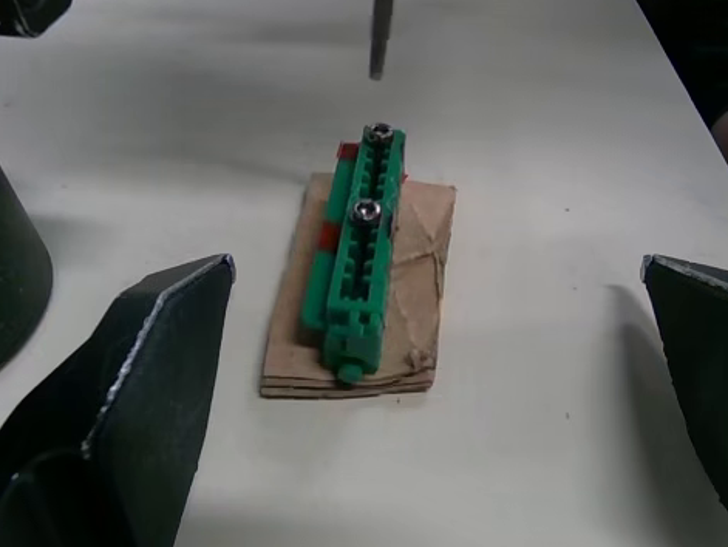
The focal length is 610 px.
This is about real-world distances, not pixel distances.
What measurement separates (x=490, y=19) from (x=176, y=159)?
0.101m

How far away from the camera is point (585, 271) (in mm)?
109

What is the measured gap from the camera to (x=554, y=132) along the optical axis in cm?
13.5

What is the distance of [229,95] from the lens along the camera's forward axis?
0.145 metres

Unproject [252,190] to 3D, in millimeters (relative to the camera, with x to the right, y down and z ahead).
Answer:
(-23, -17, 124)

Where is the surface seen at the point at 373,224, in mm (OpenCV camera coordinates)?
(1, -8, 100)

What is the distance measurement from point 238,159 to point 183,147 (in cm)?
1.4

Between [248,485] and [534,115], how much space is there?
103 millimetres

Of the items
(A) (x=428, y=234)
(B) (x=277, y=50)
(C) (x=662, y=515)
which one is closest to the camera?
(C) (x=662, y=515)

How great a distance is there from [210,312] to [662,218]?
8.8cm

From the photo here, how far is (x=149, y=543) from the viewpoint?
0.071 meters

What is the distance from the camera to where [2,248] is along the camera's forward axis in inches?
3.77

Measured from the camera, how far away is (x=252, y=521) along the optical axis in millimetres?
82

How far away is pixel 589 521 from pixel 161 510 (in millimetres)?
55

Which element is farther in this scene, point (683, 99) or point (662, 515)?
point (683, 99)

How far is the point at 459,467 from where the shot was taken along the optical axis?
8.7 cm

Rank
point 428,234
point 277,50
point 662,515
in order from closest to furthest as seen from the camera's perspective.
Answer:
point 662,515 < point 428,234 < point 277,50

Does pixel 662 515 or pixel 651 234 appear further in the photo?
pixel 651 234

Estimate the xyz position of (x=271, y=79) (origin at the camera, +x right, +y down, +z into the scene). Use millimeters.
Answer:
(-24, -49, 149)

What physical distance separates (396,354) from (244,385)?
2.4 cm

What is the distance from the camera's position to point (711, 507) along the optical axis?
8.2 centimetres

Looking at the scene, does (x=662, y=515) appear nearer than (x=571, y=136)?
Yes

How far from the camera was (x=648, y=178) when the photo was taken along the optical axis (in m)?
0.124
